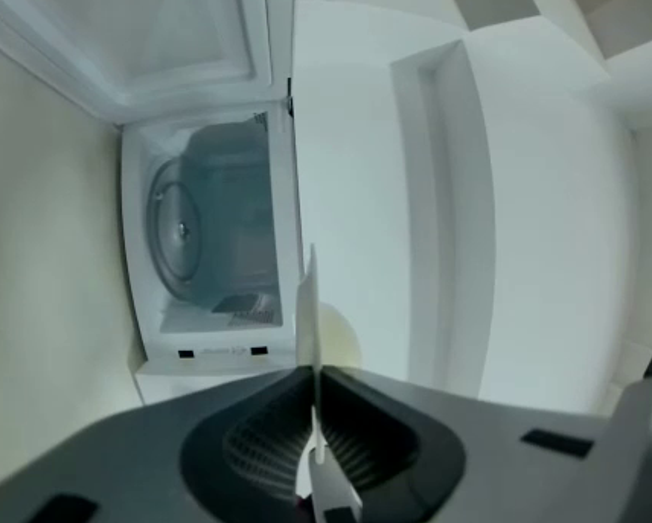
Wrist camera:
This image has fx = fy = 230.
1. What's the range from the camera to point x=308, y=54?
47 cm
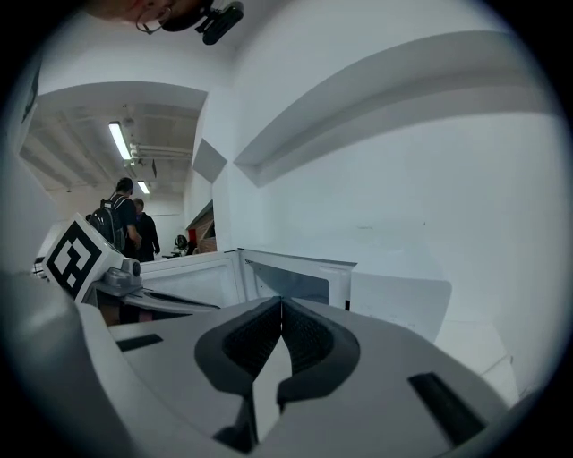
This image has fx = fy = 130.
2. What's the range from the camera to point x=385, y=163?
32 cm
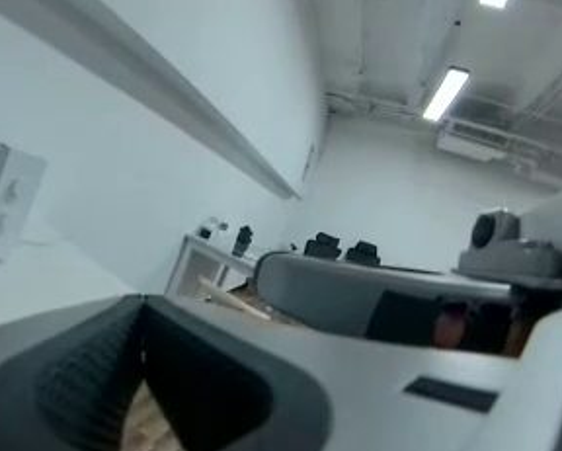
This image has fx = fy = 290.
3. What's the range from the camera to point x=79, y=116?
76 cm
